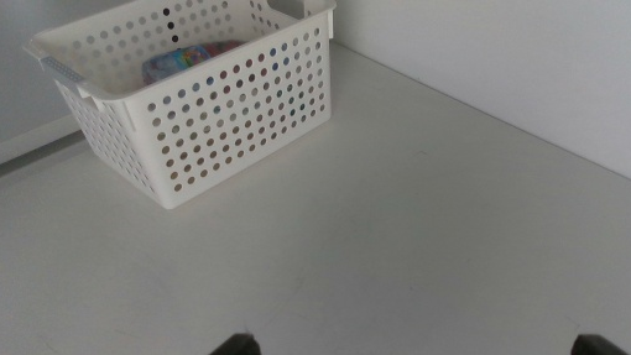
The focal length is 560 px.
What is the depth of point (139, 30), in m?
0.638
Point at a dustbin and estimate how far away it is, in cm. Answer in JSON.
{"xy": [204, 111], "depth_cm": 54.1}
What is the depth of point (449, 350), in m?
0.454
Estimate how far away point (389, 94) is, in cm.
75.2
